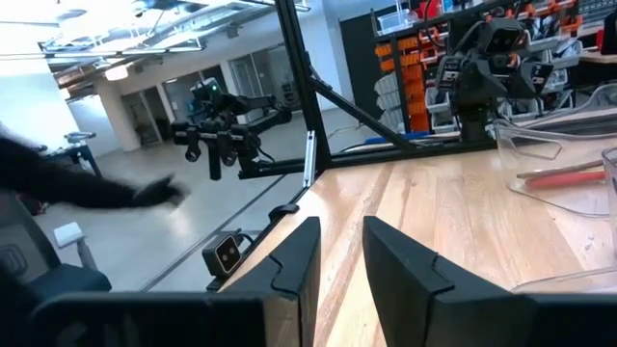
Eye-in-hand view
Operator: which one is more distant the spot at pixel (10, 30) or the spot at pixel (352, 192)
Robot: spot at pixel (10, 30)
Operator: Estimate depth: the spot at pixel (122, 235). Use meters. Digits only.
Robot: 3.15
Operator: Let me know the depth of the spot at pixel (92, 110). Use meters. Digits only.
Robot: 5.18
